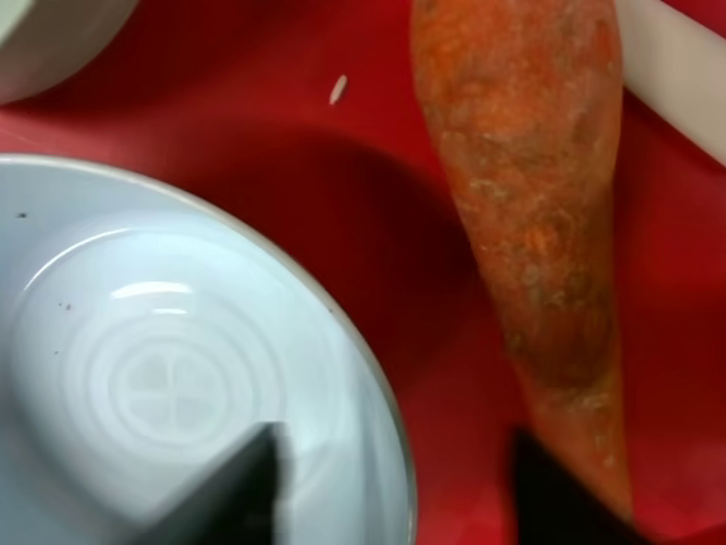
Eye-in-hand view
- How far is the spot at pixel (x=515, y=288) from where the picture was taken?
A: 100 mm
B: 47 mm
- A: 100 mm
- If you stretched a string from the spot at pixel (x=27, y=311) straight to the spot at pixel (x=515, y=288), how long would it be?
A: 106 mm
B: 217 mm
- A: 106 mm
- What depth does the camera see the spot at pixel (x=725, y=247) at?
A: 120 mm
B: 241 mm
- A: 120 mm
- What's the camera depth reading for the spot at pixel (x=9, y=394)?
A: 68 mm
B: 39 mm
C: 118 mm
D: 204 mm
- C: 118 mm
